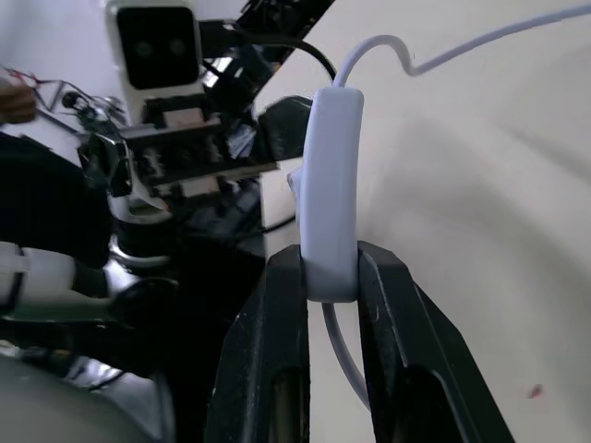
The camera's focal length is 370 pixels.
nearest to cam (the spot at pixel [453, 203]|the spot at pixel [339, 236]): spot at pixel [339, 236]
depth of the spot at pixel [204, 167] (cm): 19.5
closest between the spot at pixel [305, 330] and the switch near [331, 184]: spot at pixel [305, 330]
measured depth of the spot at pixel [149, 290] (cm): 37.0
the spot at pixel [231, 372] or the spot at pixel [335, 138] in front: spot at pixel [231, 372]
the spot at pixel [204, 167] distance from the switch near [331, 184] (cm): 12.3
